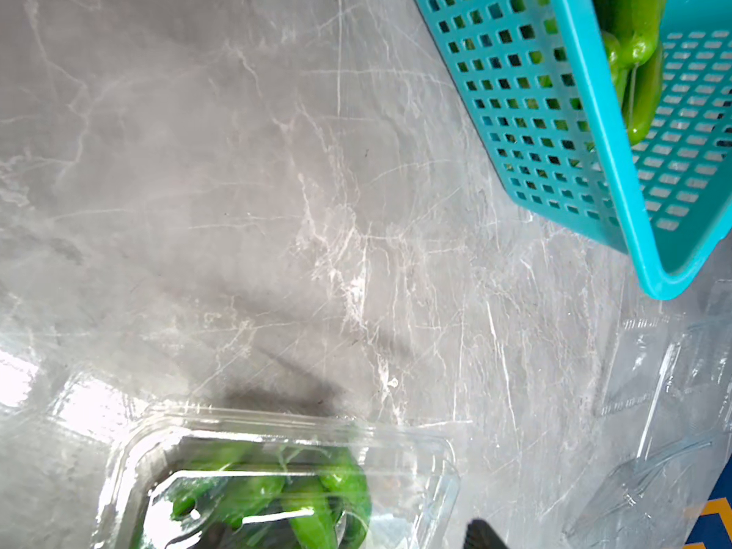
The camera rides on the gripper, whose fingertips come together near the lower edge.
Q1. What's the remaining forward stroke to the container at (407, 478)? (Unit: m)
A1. 0.150 metres

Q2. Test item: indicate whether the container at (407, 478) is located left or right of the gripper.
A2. Right

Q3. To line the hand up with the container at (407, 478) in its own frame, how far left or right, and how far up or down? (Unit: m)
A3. 0.040 metres right, 0.145 metres down

